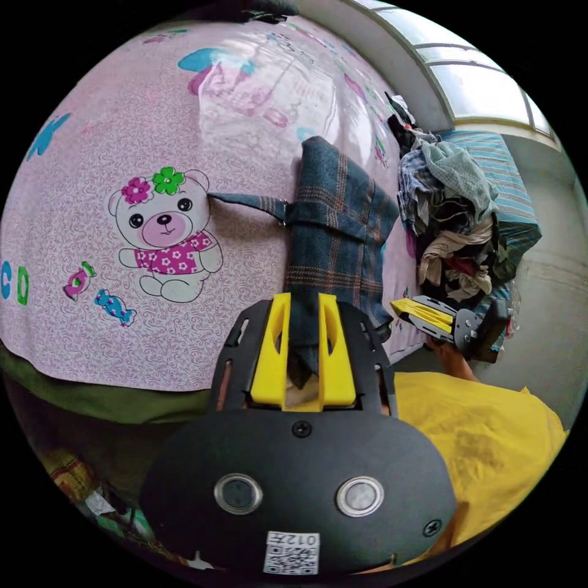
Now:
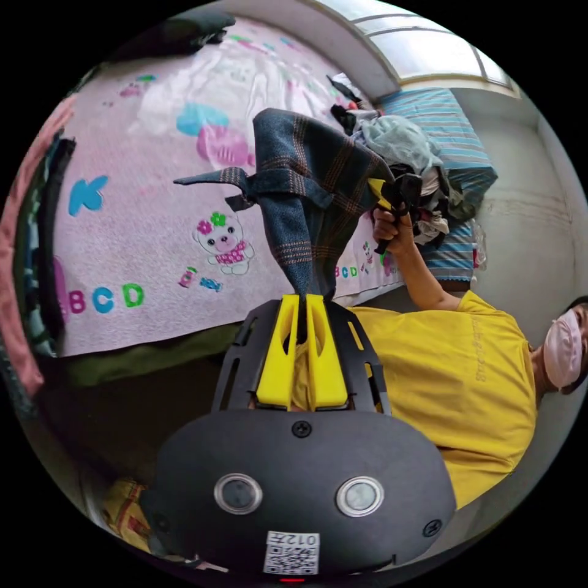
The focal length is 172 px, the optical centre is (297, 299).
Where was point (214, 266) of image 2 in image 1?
[127, 272]
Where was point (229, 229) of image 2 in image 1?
[183, 203]
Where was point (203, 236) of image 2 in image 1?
[126, 206]
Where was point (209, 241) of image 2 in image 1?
[133, 217]
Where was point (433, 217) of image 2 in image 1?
[479, 271]
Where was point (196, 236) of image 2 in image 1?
[115, 204]
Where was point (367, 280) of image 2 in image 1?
[398, 339]
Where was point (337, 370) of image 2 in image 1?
moved
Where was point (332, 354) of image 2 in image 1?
moved
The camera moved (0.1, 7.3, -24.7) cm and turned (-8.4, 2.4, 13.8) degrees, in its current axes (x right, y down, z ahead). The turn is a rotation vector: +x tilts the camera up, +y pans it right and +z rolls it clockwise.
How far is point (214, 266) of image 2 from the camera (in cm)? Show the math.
In image 1: (127, 272)
Lens distortion: too large to triangulate
Estimated depth ≈ 36.1 cm
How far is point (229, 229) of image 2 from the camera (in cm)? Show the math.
In image 1: (183, 203)
Lens distortion: too large to triangulate
Estimated depth ≈ 37.7 cm
